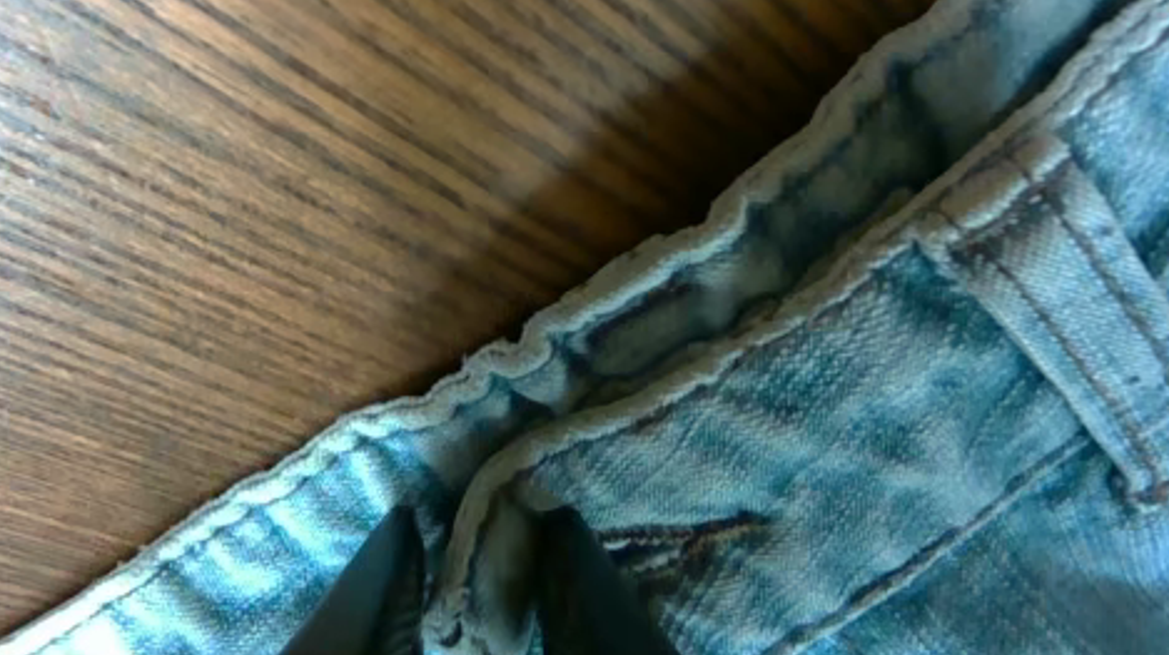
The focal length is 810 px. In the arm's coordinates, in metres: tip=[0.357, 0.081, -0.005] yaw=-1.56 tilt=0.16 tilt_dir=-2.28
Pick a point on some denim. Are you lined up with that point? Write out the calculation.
Denim: at (896, 439)
Where the gripper would land: (483, 549)
Gap right in the image ≈ 0.052 m
Gap up in the image ≈ 0.008 m
Image right, in the arm's axes = (cos(yaw), sin(yaw)) = (cos(-1.56), sin(-1.56)) = (0.011, -1.000)
Image up, in the arm's axes = (-sin(yaw), cos(yaw)) = (1.000, 0.011)
Move = gap right × image right + gap up × image up = 0.052 × (0.011, -1.000) + 0.008 × (1.000, 0.011) = (0.009, -0.052) m
Goal = tip + move = (0.357, 0.081) + (0.009, -0.052) = (0.366, 0.029) m
Distance to move = √(0.009² + (-0.052)²) = 0.053 m
Lined up (within 0.02 m)? 0.053 ≥ 0.02, so no
